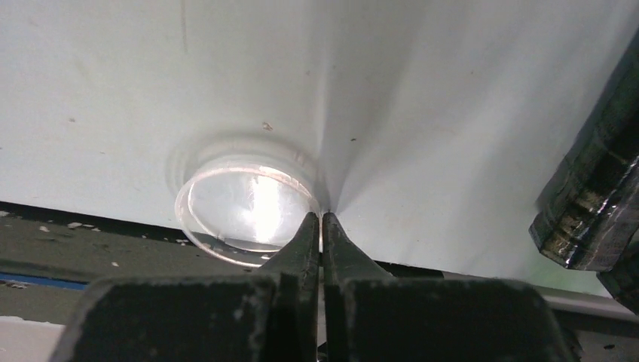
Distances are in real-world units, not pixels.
The distance of the spot at pixel (x=469, y=198) from the spot at pixel (x=576, y=138) is about 4.4 centimeters.
Along the depth axis, the spot at pixel (x=469, y=198) lies beyond the spot at pixel (x=81, y=32) by 3.6 centimeters.
Relative to the spot at pixel (x=576, y=138), the spot at pixel (x=604, y=298) is further back by 6.7 centimeters.
In camera coordinates, the spot at pixel (x=499, y=139) has a depth of 12.0 centimeters.
Looking through the camera, the spot at pixel (x=299, y=258) is about 9.2 centimeters away.
